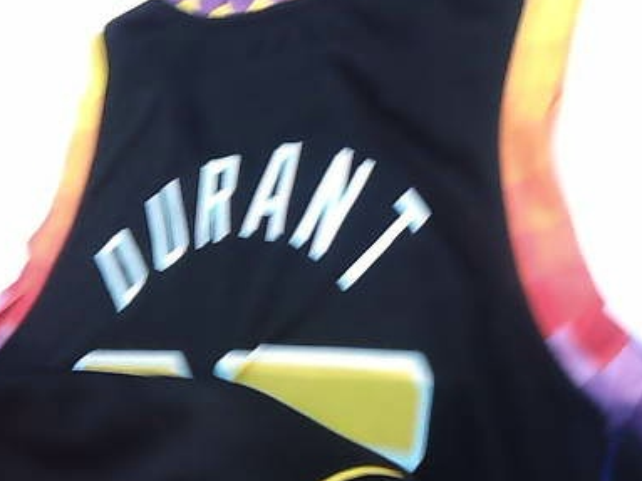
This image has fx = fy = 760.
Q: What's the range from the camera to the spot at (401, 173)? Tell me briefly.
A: Looking through the camera, the spot at (401, 173) is about 309 mm away.
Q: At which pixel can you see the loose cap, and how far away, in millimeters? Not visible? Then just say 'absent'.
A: absent
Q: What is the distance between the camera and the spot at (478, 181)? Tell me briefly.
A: In this image, the depth of the spot at (478, 181) is roughly 284 mm.
